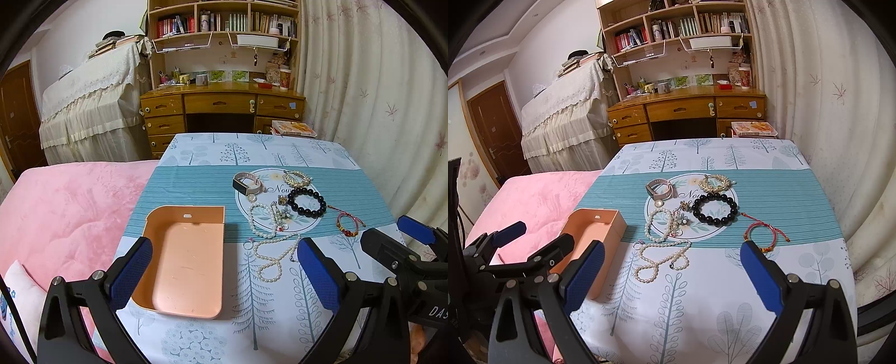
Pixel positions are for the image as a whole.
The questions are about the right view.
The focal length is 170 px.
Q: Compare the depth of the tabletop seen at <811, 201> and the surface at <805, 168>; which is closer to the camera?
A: The tabletop seen at <811, 201>, by the look of it.
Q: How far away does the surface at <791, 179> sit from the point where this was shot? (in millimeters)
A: I'd estimate 364 mm.
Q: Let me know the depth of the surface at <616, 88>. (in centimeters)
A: Its depth is about 131.3 cm.
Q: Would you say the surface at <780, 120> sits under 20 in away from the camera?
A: Nope.
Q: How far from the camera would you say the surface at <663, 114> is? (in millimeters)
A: Close to 1139 mm.
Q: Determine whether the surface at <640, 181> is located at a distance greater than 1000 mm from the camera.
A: Nope.
